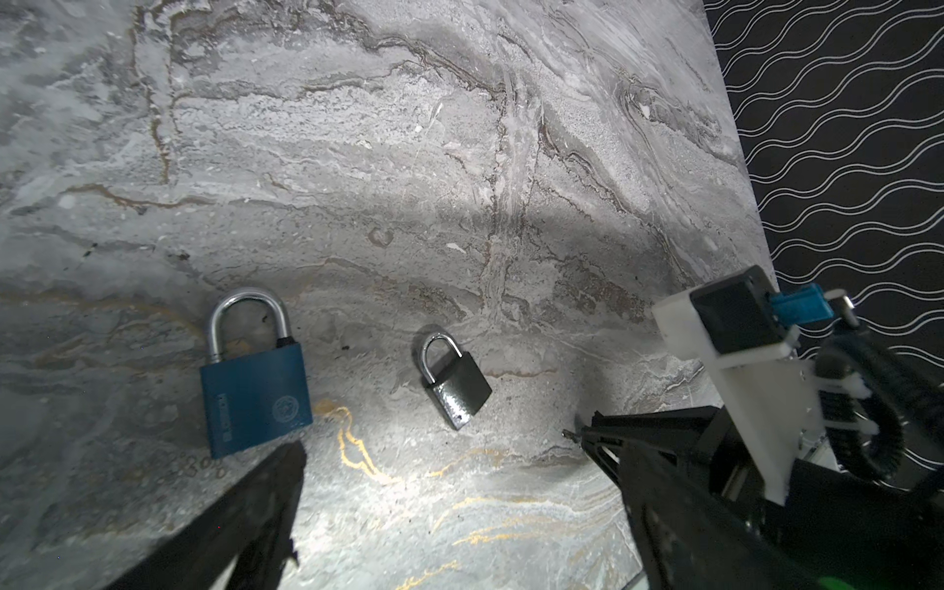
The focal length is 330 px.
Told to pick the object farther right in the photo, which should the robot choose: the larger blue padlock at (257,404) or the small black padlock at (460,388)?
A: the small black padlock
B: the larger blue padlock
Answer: A: the small black padlock
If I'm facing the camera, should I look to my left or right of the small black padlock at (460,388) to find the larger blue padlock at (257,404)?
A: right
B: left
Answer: A: right
